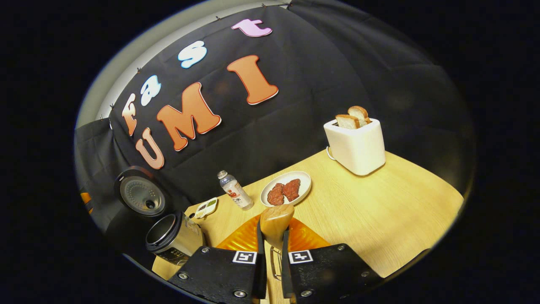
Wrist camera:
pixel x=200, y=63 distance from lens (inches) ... 19.3
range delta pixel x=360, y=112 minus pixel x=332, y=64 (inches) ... -8.5
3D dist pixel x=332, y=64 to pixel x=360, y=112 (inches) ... 18.7
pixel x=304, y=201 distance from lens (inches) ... 15.2
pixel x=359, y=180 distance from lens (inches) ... 13.1
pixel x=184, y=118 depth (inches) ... 23.4
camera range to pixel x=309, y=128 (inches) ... 25.5
